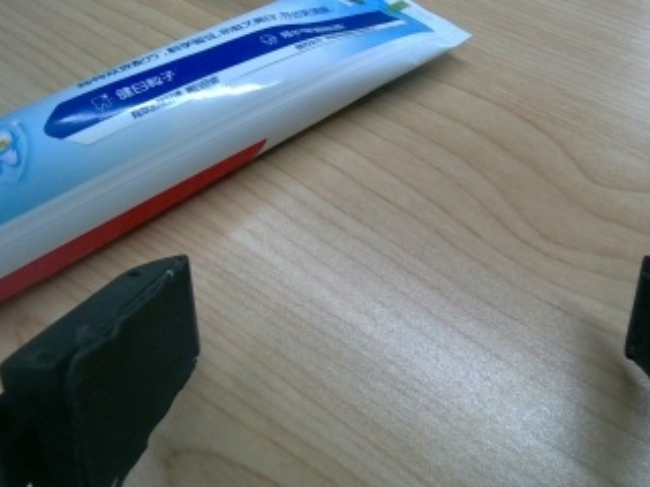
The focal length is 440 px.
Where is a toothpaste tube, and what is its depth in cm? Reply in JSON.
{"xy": [59, 175], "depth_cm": 10.3}
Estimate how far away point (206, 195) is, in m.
0.13
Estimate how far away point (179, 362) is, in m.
0.08
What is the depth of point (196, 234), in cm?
12.5
